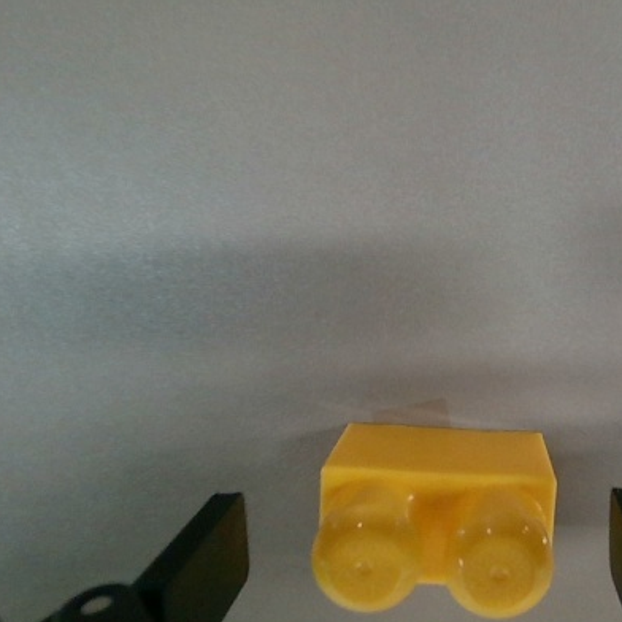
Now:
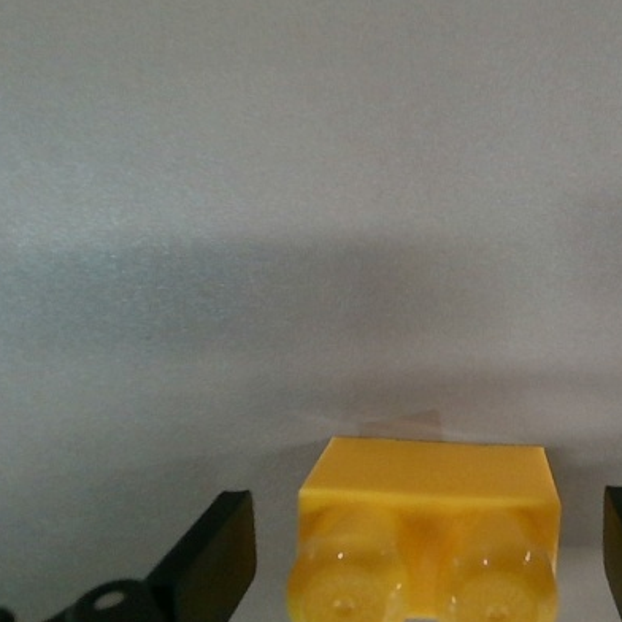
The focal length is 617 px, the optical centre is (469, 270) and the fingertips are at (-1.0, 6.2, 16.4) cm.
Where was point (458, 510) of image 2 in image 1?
[464, 486]
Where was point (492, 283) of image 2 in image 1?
[495, 282]
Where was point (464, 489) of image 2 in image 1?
[469, 468]
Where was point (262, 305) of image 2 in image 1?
[285, 302]
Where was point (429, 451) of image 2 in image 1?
[437, 435]
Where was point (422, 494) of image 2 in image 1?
[432, 472]
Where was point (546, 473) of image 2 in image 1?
[544, 455]
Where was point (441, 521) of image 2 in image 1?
[449, 496]
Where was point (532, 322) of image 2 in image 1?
[531, 319]
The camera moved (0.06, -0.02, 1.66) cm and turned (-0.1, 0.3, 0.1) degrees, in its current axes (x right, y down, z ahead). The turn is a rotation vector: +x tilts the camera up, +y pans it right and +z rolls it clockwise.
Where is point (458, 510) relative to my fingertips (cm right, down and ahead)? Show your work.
In image 1: (464, 486)
Lens distortion: small
Without the rotation = (464, 486) rotated by (0.1, -0.3, -0.1) degrees = (461, 485)
Disparity in y = 485 − 510 = -25 px
Pixels from centre = 485 − 270 = 215 px
Depth = (focal length × move down − pixels from centre × move ahead) / disparity = (617 × (-0.02) − 215 × 1.66) / (-25) = (-12.34 − 356.9) / (-25) = -369.24 / (-25) = 14.8 cm
Right of the camera = (x − centre x) × depth / focal length = (458 − 469) × 14.8 / 617 = -0.3 cm
Down from the camera = (y − centre y) × depth / focal length = (510 − 270) × 14.8 / 617 = 5.8 cm
From the fingertips = (right, down, depth) − fingertips = (-0.3, 5.8, 14.8) − (-1.0, 6.2, 16.4) = (0.7, -0.4, -1.6) cm
If I closed now, would that point be between the fingertips? yes
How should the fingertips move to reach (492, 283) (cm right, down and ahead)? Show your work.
In image 1: (495, 282)
Lens distortion: small
Without the rotation = (495, 282) rotated by (0.1, -0.3, -0.1) degrees = (492, 281)
Disparity in y = 281 − 283 = -2 px, too small to triangulate
Depth ≈ 17.7 cm
Right of the camera = (x − centre x) × depth / focal length = (492 − 469) × 17.7 / 617 = 0.7 cm
Down from the camera = (y − centre y) × depth / focal length = (283 − 270) × 17.7 / 617 = 0.4 cm
From the fingertips = (right, down, depth) − fingertips = (0.7, 0.4, 17.7) − (-1.0, 6.2, 16.4) = (1.7, -5.8, 1.3) cm
If I closed now, would that point be between the fingertips? no
